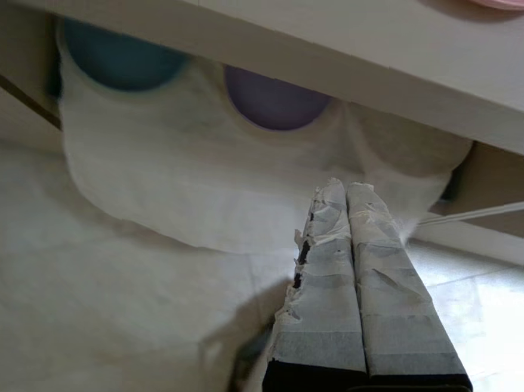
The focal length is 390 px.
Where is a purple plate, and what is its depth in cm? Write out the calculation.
Pixel: (279, 106)
Endpoints: (227, 91), (317, 117)
Size in the image = √((317 − 227)² + (117 − 91)²) = 94 px
Actual size ≈ 17.0 cm
Depth = focal length × actual size / size in the image = 390 × 17.0 / 94 = 70.5 cm
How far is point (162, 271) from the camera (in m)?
1.105
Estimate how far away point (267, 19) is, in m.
0.281
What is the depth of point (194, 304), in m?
1.113
